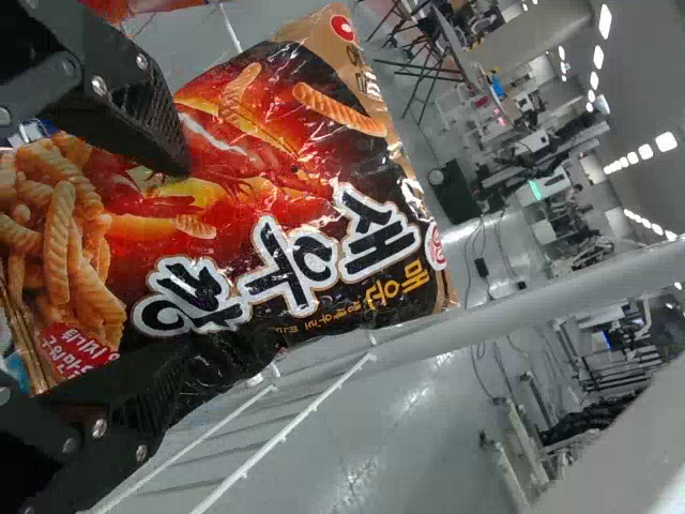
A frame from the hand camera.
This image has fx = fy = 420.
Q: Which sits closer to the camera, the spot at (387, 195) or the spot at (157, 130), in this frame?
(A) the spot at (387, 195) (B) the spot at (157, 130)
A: B
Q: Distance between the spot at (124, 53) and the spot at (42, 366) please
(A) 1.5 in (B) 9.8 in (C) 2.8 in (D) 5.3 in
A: D
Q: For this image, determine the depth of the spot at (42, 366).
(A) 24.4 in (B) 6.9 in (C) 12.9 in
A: B
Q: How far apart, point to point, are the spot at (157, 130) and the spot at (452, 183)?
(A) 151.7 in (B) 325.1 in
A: A
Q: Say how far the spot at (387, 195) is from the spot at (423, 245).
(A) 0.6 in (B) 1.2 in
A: B
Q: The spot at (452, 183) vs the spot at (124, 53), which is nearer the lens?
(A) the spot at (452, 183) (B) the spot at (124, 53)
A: B
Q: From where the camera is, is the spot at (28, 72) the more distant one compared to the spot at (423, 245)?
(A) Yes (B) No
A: B
